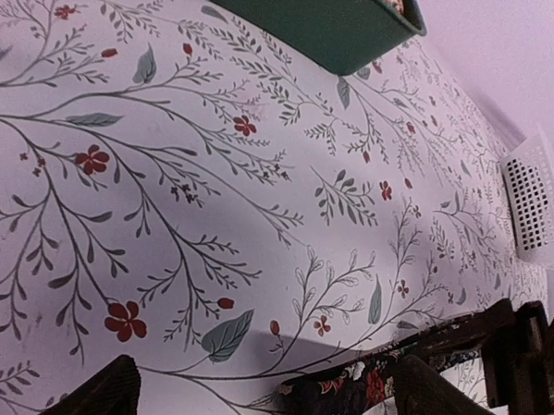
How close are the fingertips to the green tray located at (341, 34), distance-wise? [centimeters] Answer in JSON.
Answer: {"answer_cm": 22.2}
